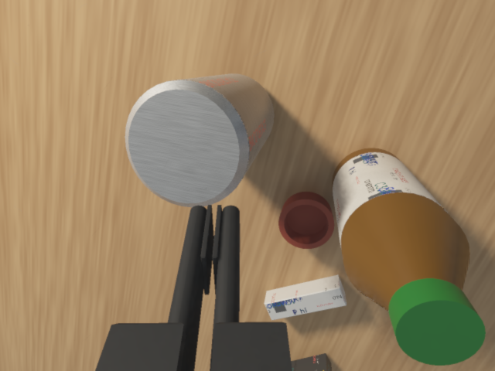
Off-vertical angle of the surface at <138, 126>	90°
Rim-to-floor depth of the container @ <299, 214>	1.6 cm
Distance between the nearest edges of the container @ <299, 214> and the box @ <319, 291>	4.4 cm
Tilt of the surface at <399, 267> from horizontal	63°
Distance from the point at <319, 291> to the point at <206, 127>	20.4 cm
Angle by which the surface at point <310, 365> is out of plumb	0°
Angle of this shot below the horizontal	68°
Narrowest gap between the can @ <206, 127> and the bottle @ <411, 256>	6.2 cm
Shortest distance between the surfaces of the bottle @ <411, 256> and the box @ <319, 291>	6.3 cm
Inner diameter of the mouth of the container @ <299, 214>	3.7 cm
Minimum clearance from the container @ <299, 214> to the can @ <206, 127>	5.1 cm
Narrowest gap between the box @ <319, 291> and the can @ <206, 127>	13.7 cm
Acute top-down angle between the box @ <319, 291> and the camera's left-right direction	22°
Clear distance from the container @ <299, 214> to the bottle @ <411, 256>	0.6 cm
